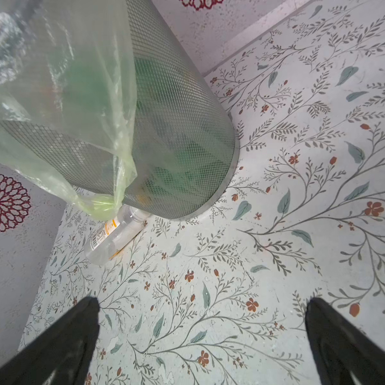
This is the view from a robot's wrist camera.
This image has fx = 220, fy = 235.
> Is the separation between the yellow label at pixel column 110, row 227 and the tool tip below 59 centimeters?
Yes
